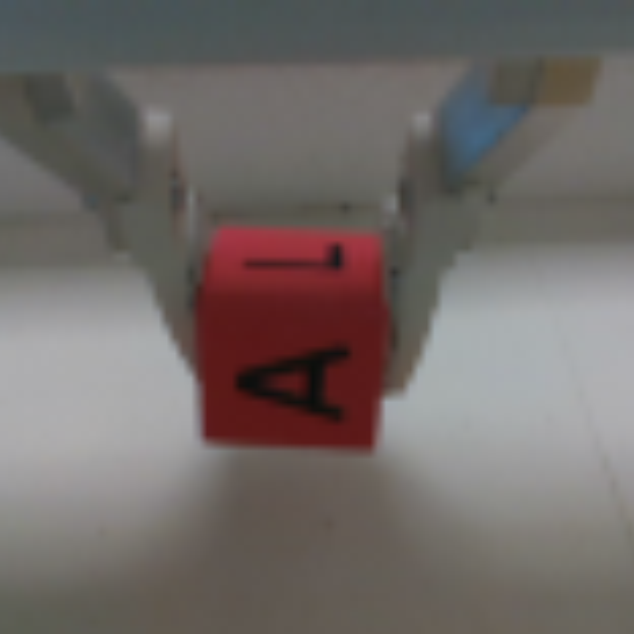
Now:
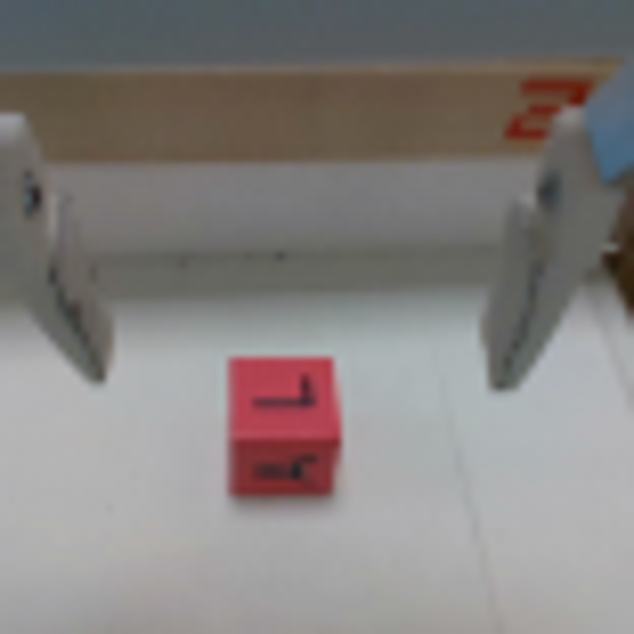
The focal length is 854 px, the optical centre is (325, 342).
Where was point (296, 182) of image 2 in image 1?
[366, 100]
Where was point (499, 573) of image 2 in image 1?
out of view
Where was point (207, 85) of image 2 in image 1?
out of view
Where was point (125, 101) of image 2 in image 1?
out of view
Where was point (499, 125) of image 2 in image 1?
out of view
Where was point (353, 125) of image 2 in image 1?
out of view
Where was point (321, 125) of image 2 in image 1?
out of view
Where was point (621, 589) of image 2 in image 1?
out of view
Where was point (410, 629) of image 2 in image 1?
out of view
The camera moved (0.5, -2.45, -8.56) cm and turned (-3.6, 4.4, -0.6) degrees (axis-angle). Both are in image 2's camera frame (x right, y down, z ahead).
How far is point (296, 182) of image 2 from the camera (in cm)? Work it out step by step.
Same point in image 1: (366, 100)
Lens distortion: small
Corrected for the turn = (366, 100) rotated by (3.6, -4.4, 0.6) degrees = (303, 41)
Parallax in y = 41 - 182 = -141 px
Pixels from centre = 41 - 342 = -301 px
Depth = (focal length * move down - pixels from centre * move ahead) / parallax = (854 * (-2.45) - (-301) * (-8.56)) / (-141) = (-2092.3 - 2576.56) / (-141) = -4668.86 / (-141) = 33.1 cm
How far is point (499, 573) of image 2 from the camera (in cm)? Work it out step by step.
Same point in image 1: out of view, so can't triangulate
Estimated depth ≈ 28.4 cm
